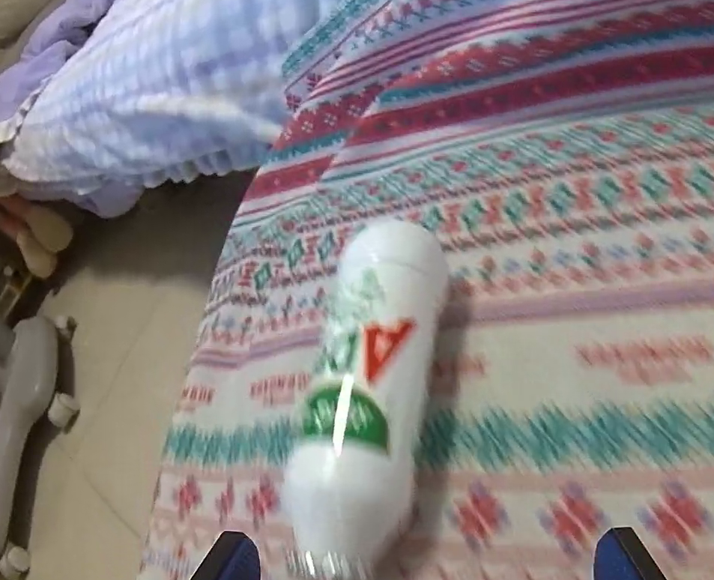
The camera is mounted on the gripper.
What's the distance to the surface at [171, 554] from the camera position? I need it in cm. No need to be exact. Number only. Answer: 21
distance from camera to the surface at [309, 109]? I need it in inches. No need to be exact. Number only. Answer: 12
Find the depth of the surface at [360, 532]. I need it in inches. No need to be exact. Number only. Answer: 5
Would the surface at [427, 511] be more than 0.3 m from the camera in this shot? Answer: no
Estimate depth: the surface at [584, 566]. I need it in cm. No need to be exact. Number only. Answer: 11
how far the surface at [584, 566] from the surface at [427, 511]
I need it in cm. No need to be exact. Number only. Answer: 5
